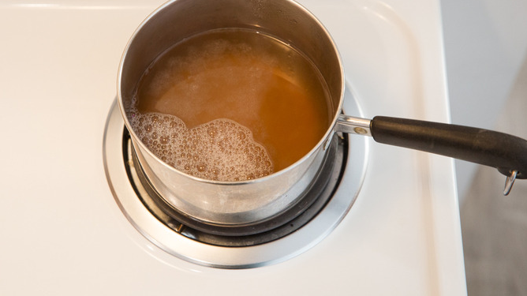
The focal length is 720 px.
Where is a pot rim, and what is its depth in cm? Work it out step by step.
Pixel: (271, 174)
Edges: (118, 67), (342, 102)
Apparent size = √((342 - 118)² + (102 - 67)²) = 227 px
Physical size ≈ 14.9 cm
Depth = focal length · physical size / apparent size = 720 · 14.9 / 227 = 47.3 cm
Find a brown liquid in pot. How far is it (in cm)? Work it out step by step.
Pixel: (230, 100)
Edges: (134, 100), (330, 105)
Apparent size = √((330 - 134)² + (105 - 100)²) = 196 px
Physical size ≈ 15.4 cm
Depth = focal length · physical size / apparent size = 720 · 15.4 / 196 = 56.6 cm
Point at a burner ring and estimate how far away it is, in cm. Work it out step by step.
Pixel: (228, 248)
Edges: (117, 203), (346, 210)
Apparent size = √((346 - 117)² + (210 - 203)²) = 229 px
Physical size ≈ 16.9 cm
Depth = focal length · physical size / apparent size = 720 · 16.9 / 229 = 53.1 cm
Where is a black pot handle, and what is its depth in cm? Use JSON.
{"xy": [461, 144], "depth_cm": 46.6}
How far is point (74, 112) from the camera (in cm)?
56.4
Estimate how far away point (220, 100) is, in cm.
56.4
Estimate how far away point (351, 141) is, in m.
0.557
